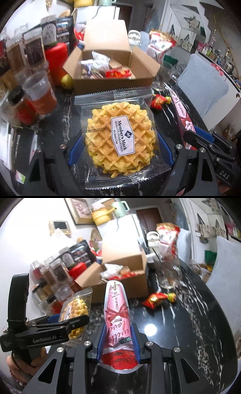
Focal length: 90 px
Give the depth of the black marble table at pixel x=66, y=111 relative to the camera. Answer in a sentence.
From where the picture was taken, the black marble table at pixel x=66, y=111 is about 0.23 m away.
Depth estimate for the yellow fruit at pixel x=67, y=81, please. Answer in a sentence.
The photo places the yellow fruit at pixel x=67, y=81 at a depth of 0.26 m.
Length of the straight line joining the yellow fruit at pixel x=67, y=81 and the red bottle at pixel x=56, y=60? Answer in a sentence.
The red bottle at pixel x=56, y=60 lies at a distance from the yellow fruit at pixel x=67, y=81 of about 0.08 m.
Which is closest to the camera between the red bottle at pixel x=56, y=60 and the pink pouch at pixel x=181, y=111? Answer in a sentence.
Comparing the red bottle at pixel x=56, y=60 and the pink pouch at pixel x=181, y=111, the smaller distance from the camera belongs to the pink pouch.
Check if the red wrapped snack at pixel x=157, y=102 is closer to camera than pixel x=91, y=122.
nope
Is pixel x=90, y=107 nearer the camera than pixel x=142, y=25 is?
yep
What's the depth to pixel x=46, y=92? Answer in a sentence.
Pixel x=46, y=92 sits 0.18 m from the camera.
